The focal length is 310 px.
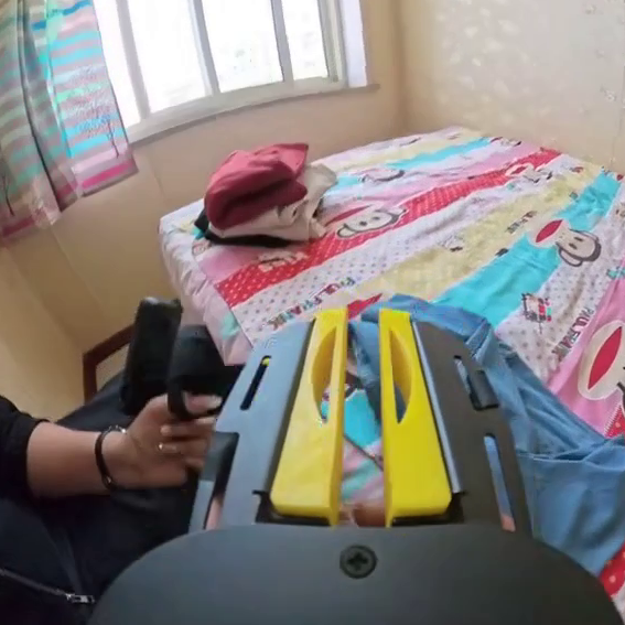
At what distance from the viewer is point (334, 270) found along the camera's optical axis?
25.22 inches

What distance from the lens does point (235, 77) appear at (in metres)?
1.506

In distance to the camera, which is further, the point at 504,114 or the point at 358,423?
the point at 504,114

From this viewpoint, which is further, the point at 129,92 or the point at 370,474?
the point at 129,92

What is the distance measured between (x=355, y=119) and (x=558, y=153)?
1230 millimetres

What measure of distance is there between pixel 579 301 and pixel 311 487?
669 millimetres

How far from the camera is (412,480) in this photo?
6.0cm

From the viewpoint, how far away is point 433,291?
21.47 inches

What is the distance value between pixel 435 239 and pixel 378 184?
0.436m

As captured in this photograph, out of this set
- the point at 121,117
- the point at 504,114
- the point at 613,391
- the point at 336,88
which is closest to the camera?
the point at 613,391

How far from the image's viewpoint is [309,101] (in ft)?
5.170

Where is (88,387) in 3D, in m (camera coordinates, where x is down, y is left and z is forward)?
(0.413, 1.324, 1.543)

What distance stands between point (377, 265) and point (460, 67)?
173.1cm

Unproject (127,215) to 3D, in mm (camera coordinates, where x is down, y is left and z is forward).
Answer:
(-477, 929, 1371)

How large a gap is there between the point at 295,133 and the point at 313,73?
1.893 feet

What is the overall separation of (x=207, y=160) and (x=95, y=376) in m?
1.394

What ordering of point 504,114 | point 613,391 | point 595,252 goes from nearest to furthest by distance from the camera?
point 613,391
point 595,252
point 504,114

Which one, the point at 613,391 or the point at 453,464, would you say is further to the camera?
the point at 613,391

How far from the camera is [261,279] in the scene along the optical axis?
65.9cm

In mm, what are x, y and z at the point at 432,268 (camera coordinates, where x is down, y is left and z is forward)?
(-93, -245, 600)

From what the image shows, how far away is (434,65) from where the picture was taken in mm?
1511

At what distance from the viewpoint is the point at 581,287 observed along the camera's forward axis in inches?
19.23

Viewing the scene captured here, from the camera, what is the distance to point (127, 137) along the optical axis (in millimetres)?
1158
